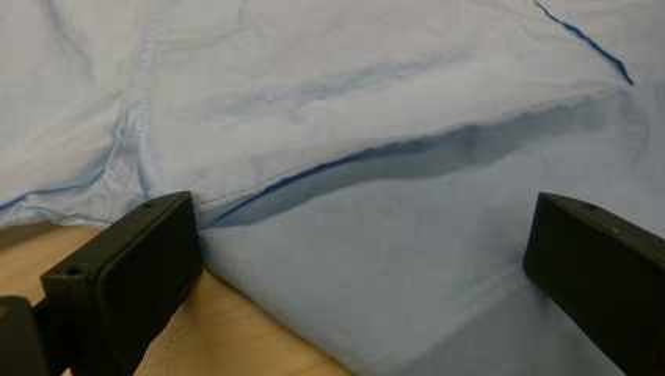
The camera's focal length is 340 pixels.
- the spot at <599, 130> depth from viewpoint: 5.7in.
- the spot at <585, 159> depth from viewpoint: 5.3in.
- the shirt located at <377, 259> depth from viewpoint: 4.1in.
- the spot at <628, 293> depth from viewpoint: 2.6in.
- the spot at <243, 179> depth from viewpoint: 4.6in.
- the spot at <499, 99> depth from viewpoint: 6.1in.
